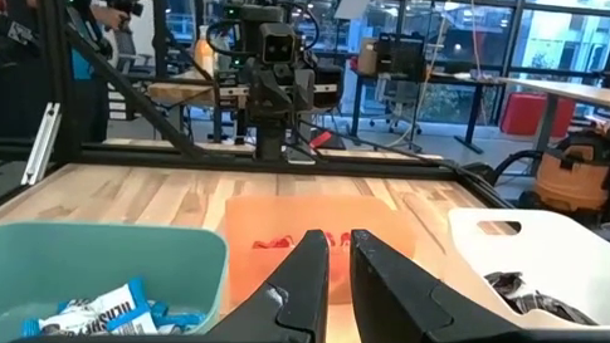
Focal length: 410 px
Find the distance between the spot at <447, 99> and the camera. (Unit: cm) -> ~466.7 centimetres
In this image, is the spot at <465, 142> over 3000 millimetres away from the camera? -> yep
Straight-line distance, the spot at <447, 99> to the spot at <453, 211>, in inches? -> ~179.6 inches
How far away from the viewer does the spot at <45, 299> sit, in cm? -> ~35.2 centimetres
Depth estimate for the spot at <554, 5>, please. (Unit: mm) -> ~4513 millimetres
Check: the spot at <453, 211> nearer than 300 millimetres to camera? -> nope
